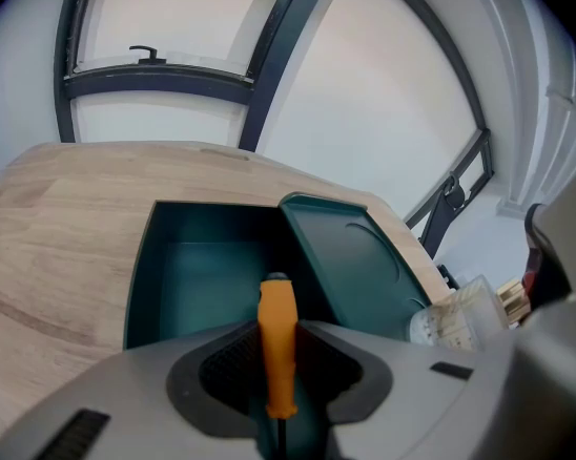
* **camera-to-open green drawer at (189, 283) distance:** 118 mm
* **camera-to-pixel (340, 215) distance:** 170 mm
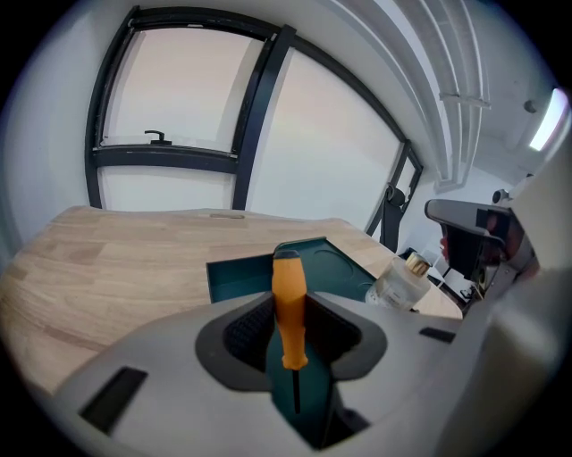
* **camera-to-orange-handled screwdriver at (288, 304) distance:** 99 mm
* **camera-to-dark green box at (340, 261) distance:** 229 mm
